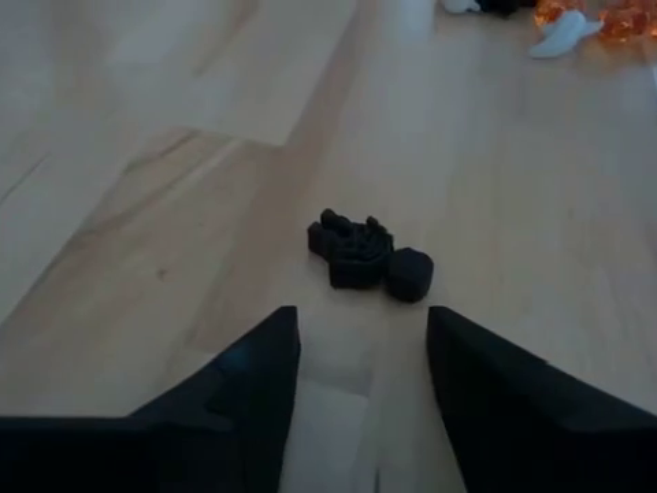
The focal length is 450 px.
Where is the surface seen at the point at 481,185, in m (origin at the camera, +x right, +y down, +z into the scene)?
(0.047, -0.019, 0.139)

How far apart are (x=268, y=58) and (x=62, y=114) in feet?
0.262

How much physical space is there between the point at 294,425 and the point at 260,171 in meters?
0.078

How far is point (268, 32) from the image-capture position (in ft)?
0.628

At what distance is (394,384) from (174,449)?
6.8 cm

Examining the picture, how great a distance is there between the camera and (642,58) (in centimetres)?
18.6

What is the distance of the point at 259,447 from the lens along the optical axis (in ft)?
0.230

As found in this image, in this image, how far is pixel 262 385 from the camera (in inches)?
2.78

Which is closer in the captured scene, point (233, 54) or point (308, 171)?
point (308, 171)

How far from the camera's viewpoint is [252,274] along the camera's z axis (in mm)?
116

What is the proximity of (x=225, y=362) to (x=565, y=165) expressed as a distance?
127 mm

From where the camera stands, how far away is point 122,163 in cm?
14.0

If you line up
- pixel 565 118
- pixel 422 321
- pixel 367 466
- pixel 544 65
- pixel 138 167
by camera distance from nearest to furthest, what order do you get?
pixel 367 466
pixel 422 321
pixel 138 167
pixel 565 118
pixel 544 65

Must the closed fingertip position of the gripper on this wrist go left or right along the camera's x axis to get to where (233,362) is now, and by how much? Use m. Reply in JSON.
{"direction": "left", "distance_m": 0.024}

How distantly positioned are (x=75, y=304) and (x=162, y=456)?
0.088 meters

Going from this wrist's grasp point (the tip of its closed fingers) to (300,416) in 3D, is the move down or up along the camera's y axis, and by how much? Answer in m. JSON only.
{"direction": "down", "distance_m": 0.017}

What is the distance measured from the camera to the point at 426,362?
103mm

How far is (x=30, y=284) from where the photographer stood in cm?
11.3

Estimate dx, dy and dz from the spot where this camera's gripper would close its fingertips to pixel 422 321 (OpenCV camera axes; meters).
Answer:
(0.015, -0.001, 0.000)

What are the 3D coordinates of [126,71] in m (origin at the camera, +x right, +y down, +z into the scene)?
(-0.079, -0.068, 0.171)

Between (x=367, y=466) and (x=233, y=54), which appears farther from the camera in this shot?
(x=233, y=54)

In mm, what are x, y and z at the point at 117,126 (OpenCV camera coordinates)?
(-73, -41, 151)

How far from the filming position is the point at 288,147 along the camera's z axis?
0.482ft

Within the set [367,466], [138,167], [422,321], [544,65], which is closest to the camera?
[367,466]

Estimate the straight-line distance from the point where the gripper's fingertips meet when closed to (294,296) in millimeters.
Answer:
18

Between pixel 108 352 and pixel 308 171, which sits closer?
pixel 108 352

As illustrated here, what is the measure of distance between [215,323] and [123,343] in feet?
0.071
